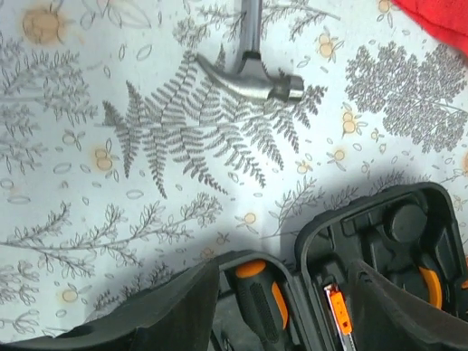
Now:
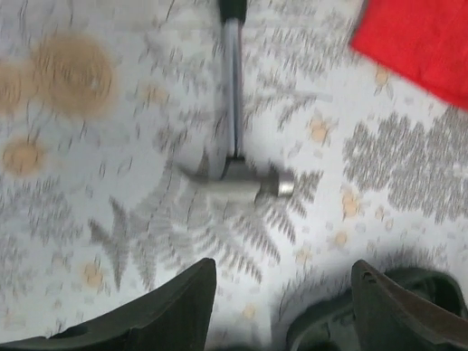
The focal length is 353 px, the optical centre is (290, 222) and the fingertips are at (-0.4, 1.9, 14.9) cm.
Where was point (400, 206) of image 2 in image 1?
[393, 131]
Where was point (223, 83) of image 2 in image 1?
out of view
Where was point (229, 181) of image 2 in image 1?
[244, 78]
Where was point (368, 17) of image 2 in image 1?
out of view
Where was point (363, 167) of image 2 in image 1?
[363, 88]
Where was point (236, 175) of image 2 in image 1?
[252, 71]
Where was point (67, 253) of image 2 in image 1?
[79, 132]
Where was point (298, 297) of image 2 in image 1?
[297, 207]
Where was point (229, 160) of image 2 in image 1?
[246, 56]
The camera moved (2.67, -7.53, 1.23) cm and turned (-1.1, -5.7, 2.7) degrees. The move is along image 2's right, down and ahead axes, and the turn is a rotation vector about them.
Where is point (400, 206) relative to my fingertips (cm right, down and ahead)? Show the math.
Match in image 1: (393, 131)
Lens distortion: small
Without the rotation = (393, 131) rotated by (1.1, 5.7, -2.7) degrees = (428, 115)
Disparity in y = 115 − 206 = -91 px
Pixels from centre = 115 − 222 = -107 px
Depth = (focal length × move down − pixels from centre × move ahead) ÷ disparity = (353 × (-7.53) − (-107) × 1.23) ÷ (-91) = (-2658.09 − (-131.61)) ÷ (-91) = -2526.48 ÷ (-91) = 27.8 cm
Right of the camera = (x − centre x) × depth ÷ focal length = (400 − 290) × 27.8 ÷ 353 = 8.7 cm
Down from the camera = (y − centre y) × depth ÷ focal length = (206 − 222) × 27.8 ÷ 353 = -1.3 cm
From the fingertips = (right, down, depth) − fingertips = (8.7, -1.3, 27.8) − (-0.4, 1.9, 14.9) = (9.1, -3.2, 12.9) cm
Between the fingers? no
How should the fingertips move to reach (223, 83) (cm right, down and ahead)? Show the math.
Match in image 1: out of view, so can't triangulate
Depth by eye ≈ 22.2 cm
Right of the camera = (x − centre x) × depth ÷ focal length = (223 − 290) × 22.2 ÷ 353 = -4.2 cm
Down from the camera = (y − centre y) × depth ÷ focal length = (83 − 222) × 22.2 ÷ 353 = -8.7 cm
From the fingertips = (right, down, depth) − fingertips = (-4.2, -8.7, 22.2) − (-0.4, 1.9, 14.9) = (-3.8, -10.6, 7.3) cm
Between the fingers? no
